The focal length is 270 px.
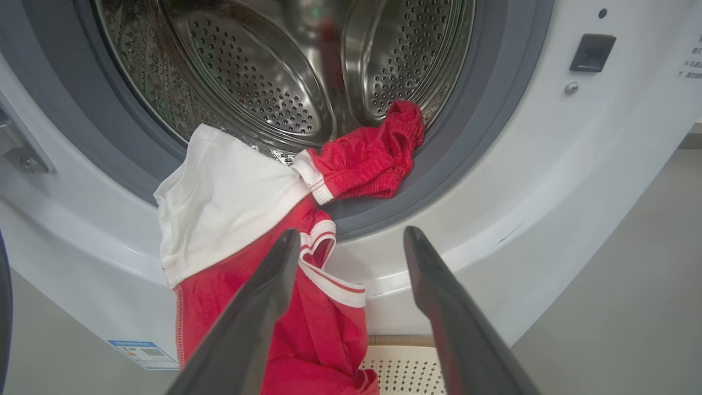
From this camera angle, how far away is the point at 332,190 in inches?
9.82

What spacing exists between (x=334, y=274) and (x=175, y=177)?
19.3 cm

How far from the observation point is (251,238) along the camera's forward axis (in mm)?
241

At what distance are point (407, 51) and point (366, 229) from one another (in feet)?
1.327

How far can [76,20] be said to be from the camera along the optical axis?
183mm

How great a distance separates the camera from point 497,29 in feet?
0.572

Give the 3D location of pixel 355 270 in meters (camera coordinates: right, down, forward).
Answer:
(0.005, 0.086, 0.310)

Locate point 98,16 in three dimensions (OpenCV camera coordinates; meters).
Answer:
(-0.205, -0.148, 0.208)

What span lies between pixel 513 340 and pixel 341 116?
1.573 feet

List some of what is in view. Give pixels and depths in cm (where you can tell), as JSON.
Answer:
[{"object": "door latch socket", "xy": [590, 52], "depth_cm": 16.0}, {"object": "blue label", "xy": [142, 354], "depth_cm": 35.6}, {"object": "grey rubber ring", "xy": [467, 142]}]

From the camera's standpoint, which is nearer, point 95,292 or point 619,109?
point 619,109

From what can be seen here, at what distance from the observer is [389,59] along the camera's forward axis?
52.0 cm

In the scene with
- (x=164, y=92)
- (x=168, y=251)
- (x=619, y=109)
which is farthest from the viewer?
(x=164, y=92)

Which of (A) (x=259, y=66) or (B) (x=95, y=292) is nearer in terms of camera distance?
(B) (x=95, y=292)

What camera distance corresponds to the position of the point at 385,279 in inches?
12.17

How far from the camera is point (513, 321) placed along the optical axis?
1.011ft

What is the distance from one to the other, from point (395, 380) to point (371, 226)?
11.01 inches

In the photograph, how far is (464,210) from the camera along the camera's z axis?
24.3cm
